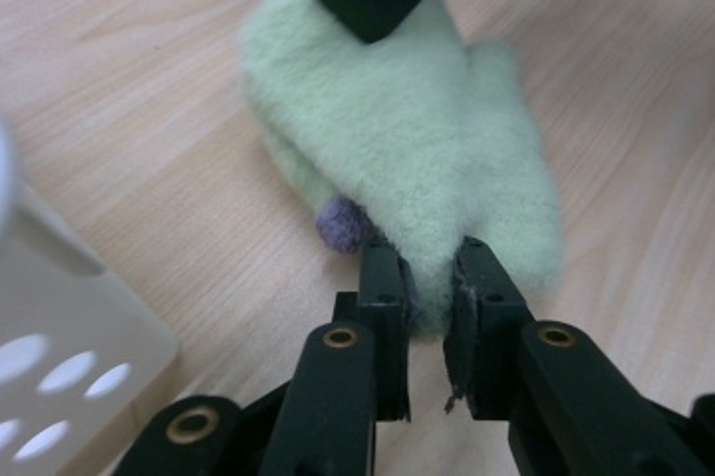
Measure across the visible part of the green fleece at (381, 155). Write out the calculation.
Physical size ≈ 7.8 cm
Edge pixels: (294, 188), (523, 104)
Apparent size = √((523 − 294)² + (188 − 104)²) = 244 px
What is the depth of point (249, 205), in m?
0.14
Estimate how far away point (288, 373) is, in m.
0.12
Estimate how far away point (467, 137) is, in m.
0.11
